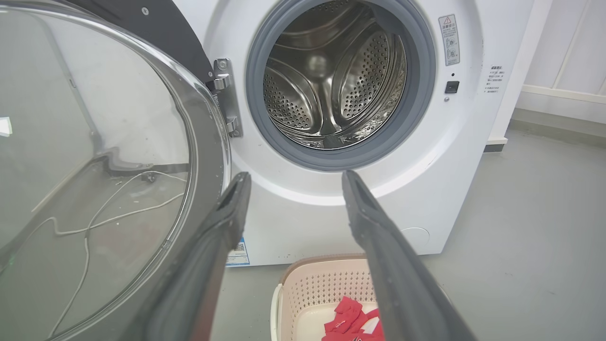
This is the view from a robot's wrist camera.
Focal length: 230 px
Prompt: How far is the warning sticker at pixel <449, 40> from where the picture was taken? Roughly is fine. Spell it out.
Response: thirty-eight centimetres

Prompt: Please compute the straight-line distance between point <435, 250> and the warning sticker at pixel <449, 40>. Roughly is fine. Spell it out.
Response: fifty-two centimetres

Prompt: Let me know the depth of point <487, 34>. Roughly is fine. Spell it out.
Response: thirty-six centimetres

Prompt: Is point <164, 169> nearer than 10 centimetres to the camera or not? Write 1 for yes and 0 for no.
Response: 0

